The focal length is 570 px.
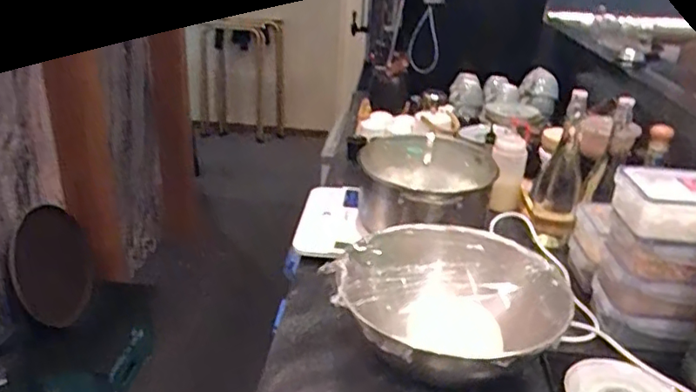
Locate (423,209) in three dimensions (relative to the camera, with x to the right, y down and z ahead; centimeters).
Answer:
(13.8, 2.5, 104.6)

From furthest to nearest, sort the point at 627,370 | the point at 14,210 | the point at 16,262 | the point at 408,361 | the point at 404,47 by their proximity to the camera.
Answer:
the point at 404,47, the point at 16,262, the point at 14,210, the point at 627,370, the point at 408,361

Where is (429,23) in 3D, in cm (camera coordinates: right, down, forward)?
(25.6, -54.0, 178.8)

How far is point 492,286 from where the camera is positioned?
0.822 meters

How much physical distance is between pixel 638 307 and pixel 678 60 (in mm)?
1705

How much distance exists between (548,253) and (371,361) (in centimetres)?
50.6

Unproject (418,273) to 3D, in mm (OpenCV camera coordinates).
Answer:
(107, 119, 867)

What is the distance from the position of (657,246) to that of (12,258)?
1.585m

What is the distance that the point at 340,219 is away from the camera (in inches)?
47.44

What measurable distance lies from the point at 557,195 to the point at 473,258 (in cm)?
29.6

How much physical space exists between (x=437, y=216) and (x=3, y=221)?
3.732ft

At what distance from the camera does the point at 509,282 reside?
2.711 feet

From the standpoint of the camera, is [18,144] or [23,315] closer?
[18,144]

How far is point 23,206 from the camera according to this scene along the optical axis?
1.552 m

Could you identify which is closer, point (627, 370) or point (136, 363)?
point (627, 370)

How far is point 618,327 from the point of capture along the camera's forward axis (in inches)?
34.25

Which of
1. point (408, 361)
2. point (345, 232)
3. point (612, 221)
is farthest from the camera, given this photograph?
point (345, 232)

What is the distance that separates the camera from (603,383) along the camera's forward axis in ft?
2.510

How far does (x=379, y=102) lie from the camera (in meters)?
1.778

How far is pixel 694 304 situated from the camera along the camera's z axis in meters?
0.822

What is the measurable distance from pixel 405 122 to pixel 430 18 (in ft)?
1.316

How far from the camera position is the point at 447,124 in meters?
1.548

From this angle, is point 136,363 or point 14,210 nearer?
point 14,210
